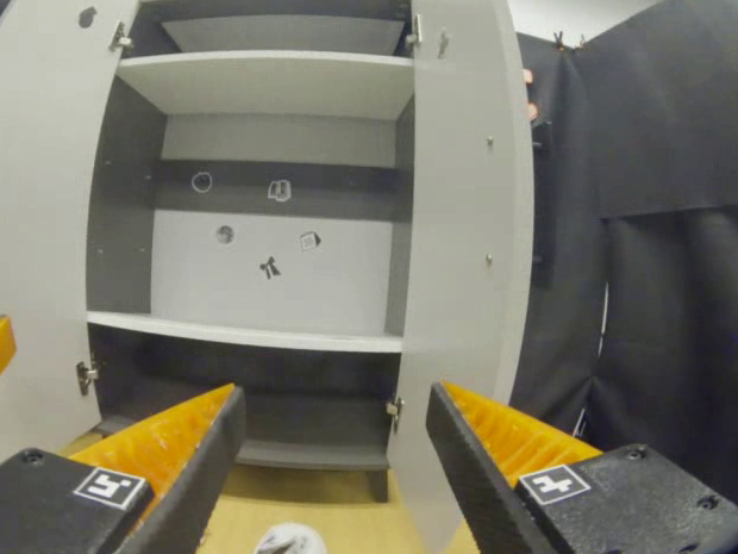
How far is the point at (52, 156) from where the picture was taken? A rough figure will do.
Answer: 330 millimetres
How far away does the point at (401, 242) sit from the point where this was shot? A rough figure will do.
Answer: 650 millimetres
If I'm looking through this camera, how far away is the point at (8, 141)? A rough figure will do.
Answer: 240 millimetres
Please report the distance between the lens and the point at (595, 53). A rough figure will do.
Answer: 956 millimetres
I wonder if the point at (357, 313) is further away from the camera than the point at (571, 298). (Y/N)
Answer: N
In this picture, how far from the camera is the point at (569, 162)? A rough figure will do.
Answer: 1048 millimetres
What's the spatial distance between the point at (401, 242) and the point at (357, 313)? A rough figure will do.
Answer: 200 millimetres
